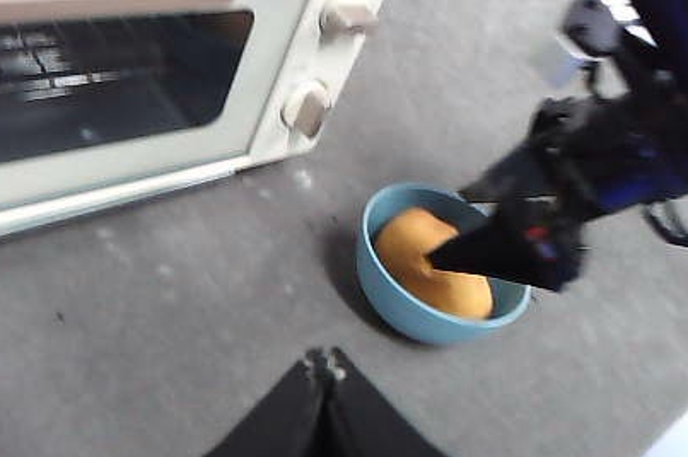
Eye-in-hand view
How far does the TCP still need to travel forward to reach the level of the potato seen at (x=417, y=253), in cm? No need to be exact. The potato seen at (x=417, y=253) is 36 cm ahead.
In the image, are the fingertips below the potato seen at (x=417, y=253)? Yes.
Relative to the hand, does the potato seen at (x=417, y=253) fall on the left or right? Right, as far as I can tell.
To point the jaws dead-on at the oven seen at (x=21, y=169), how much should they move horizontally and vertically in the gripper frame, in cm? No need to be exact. The sideways and vertical offset from the gripper's axis to the oven seen at (x=21, y=169) is 16 cm to the left and 5 cm down.
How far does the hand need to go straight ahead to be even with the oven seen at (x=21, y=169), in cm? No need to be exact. Roughly 29 cm.
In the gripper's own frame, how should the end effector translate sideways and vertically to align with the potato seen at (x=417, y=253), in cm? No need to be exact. Shift 6 cm to the right and 13 cm down.
